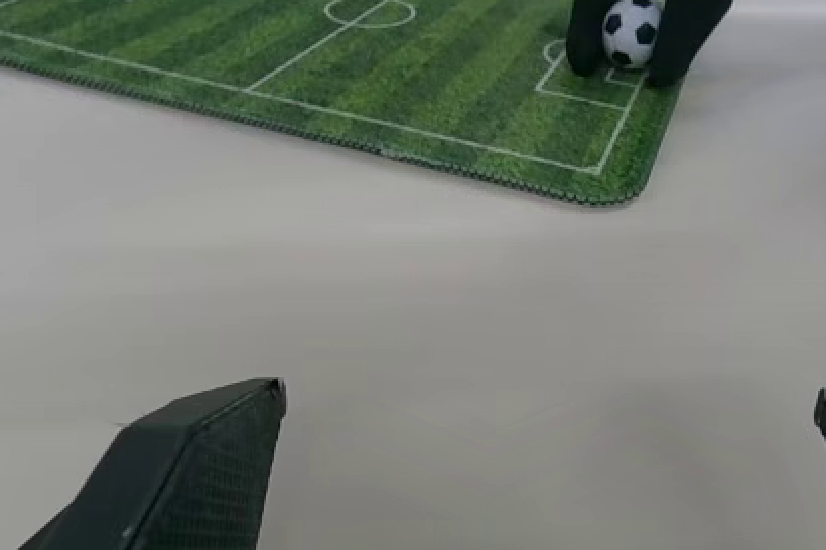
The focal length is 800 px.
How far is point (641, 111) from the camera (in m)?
0.240
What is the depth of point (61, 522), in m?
0.064
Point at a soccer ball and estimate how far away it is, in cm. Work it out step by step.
Position in the image: (631, 25)
Edge pixels: (605, 26), (656, 38)
Span in the image = √((656 − 605)² + (38 − 26)²) = 52 px
Real span ≈ 1.7 cm
Depth = focal length × real span / span in the image = 800 × 1.7 / 52 = 26.2 cm
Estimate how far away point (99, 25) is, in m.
0.243
